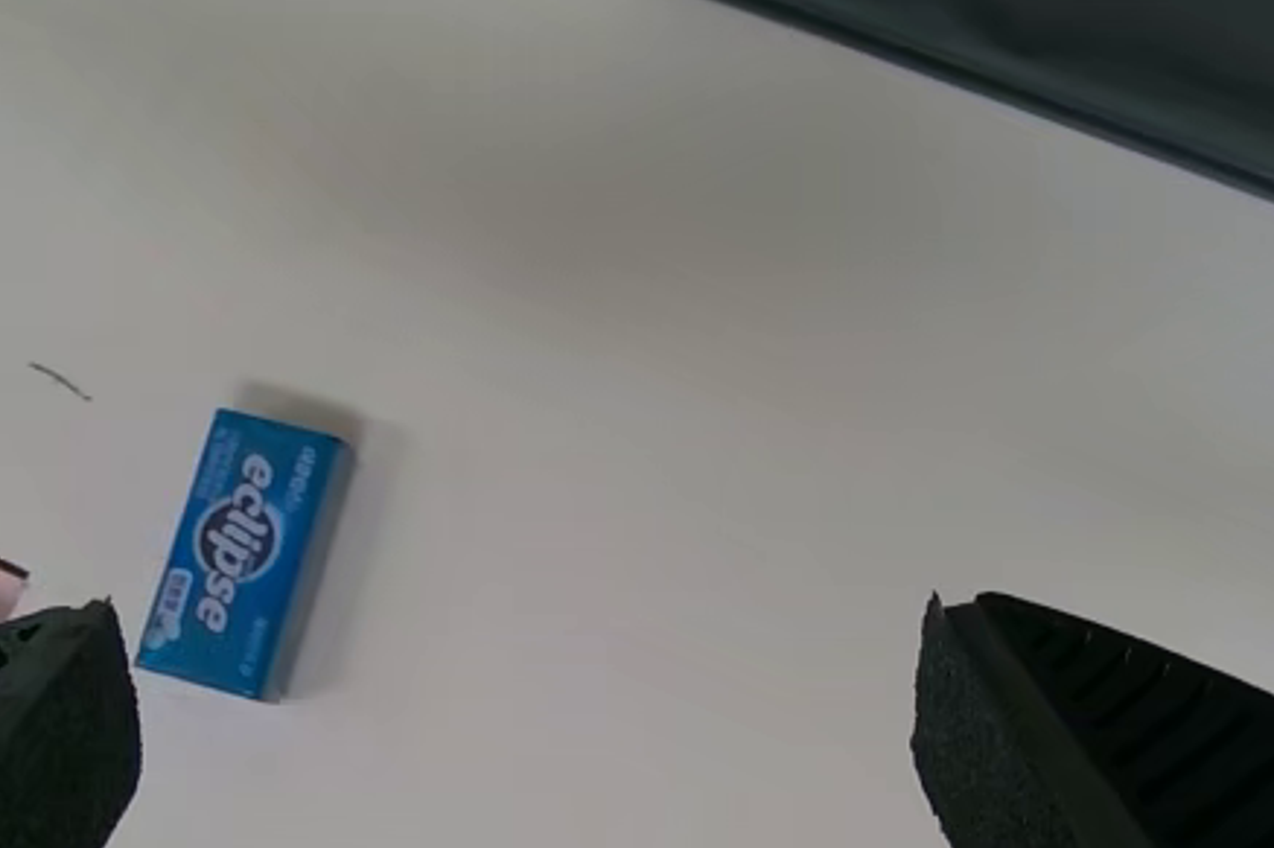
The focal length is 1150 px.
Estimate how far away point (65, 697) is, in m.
0.10
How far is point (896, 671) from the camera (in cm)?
32.4
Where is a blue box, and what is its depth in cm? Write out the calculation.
Position in the image: (266, 488)
Endpoints: (205, 682), (287, 427)
Size in the image = sqrt((287 - 205)^2 + (682 - 427)^2) = 268 px
True size ≈ 7.4 cm
Distance from the camera = focal length * true size / size in the image = 1150 * 7.4 / 268 = 31.8 cm
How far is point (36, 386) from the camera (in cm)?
34.7
